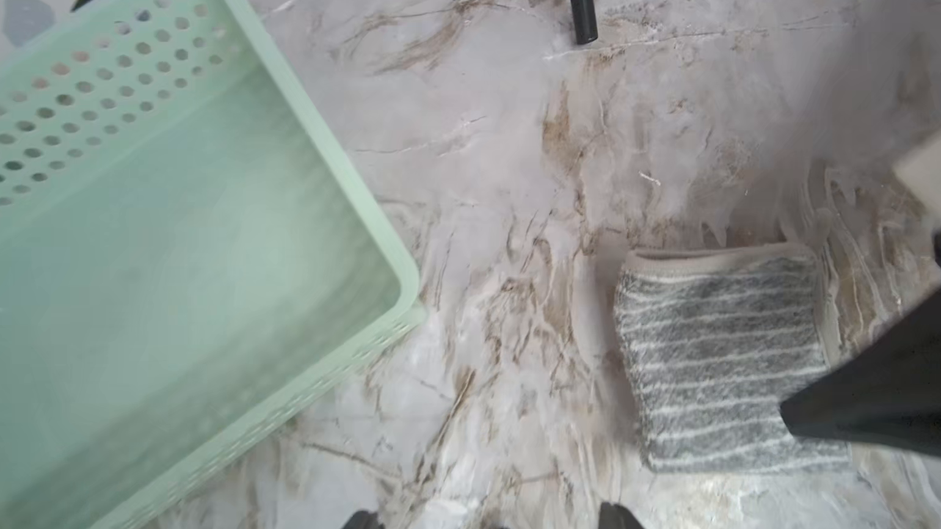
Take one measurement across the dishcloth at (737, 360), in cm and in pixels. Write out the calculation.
Actual span: about 13.0 cm
Endpoints: (625, 366), (825, 356)
Span in pixels = sqrt((825 - 625)^2 + (366 - 356)^2) = 200 px
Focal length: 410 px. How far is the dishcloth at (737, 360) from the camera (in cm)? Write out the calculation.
Depth = focal length * actual span / span in pixels = 410 * 13.0 / 200 = 26.6 cm
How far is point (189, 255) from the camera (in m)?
0.288
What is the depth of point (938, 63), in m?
0.295
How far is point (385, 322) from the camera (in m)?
0.196
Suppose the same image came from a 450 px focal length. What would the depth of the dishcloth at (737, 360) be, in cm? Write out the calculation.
Depth = focal length * actual span / span in pixels = 450 * 13.0 / 200 = 29.2 cm
